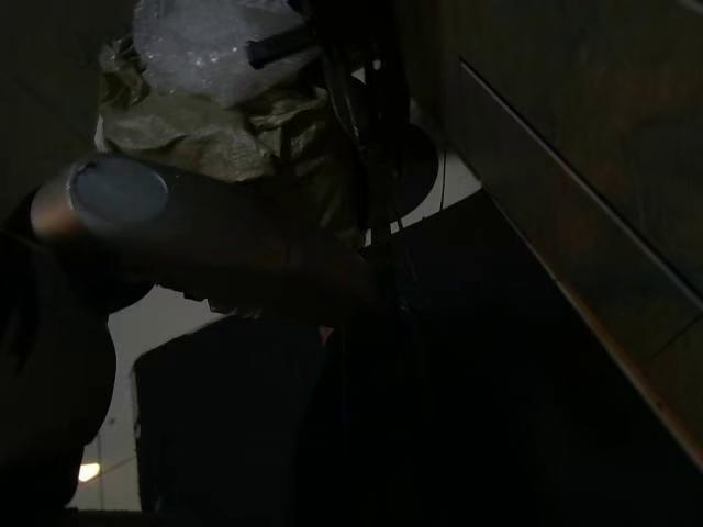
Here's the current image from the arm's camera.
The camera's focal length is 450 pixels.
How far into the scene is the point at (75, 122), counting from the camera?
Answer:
39.3 inches
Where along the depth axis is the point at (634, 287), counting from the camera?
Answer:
20.5 inches
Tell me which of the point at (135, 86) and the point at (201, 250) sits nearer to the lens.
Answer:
the point at (201, 250)
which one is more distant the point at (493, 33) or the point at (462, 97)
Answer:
the point at (462, 97)
